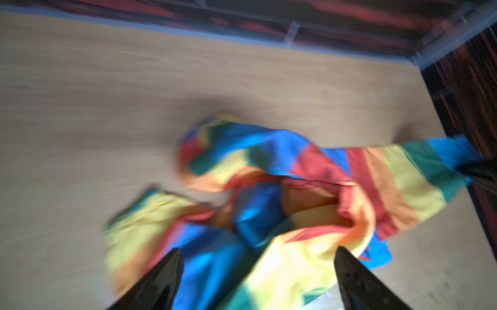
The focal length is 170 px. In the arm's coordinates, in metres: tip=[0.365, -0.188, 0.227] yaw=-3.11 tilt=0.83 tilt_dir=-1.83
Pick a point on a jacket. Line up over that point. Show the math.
Jacket: pixel (295, 203)
Going straight down, the gripper lands at: (217, 231)
Offset right in the picture: about 0.109 m
Offset up in the picture: about 0.036 m
Picture right, in the arm's axes = (cos(yaw), sin(yaw)) = (cos(-3.11), sin(-3.11)) = (-1.000, -0.032)
Picture up, in the arm's axes = (-sin(yaw), cos(yaw)) = (0.032, -1.000)
Move = offset right * picture right + offset up * picture up = 0.109 * (-1.000, -0.032) + 0.036 * (0.032, -1.000) = (-0.108, -0.039) m
Goal = tip + move = (0.365, -0.188) + (-0.108, -0.039) = (0.257, -0.227) m
Length of the move = sqrt((-0.108)^2 + (-0.039)^2) = 0.115 m
Lined up before moving (within 0.02 m)? 0.115 >= 0.02, so no
